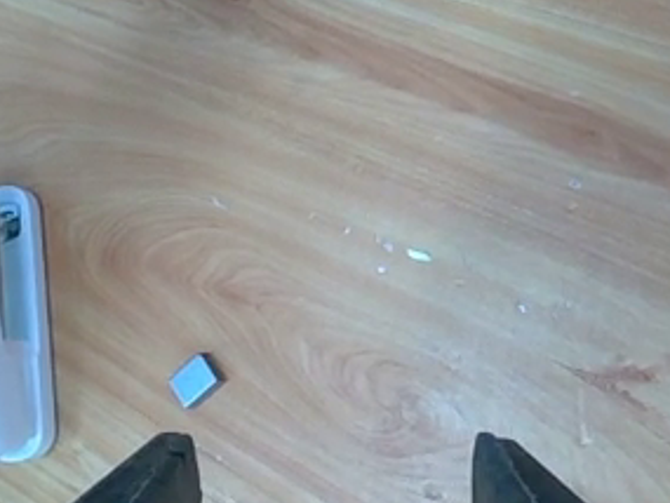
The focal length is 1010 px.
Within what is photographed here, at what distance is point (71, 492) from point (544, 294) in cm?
19.4

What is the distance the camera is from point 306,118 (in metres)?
0.351

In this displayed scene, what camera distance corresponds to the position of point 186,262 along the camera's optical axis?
1.199ft

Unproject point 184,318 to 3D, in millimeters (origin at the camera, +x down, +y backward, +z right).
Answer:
(25, -363, -54)

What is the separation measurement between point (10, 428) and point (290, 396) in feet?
0.342

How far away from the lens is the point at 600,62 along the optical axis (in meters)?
0.310

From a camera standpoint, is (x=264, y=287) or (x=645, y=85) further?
(x=264, y=287)

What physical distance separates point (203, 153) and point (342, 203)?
0.060m

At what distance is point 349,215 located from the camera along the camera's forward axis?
13.36 inches

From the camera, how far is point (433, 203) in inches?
12.87

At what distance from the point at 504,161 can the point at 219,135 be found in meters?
0.106

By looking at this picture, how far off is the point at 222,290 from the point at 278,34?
0.092 meters

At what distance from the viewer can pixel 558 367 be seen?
30.2cm

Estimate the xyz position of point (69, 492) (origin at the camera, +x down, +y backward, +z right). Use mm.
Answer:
(92, -376, -101)

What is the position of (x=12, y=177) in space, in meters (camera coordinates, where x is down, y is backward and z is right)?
(-0.029, -0.407, -0.129)

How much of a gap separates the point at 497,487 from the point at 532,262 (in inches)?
7.74

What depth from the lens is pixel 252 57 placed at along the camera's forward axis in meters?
0.364

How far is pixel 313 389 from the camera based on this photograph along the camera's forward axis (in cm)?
33.7

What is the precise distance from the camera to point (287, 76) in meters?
0.357
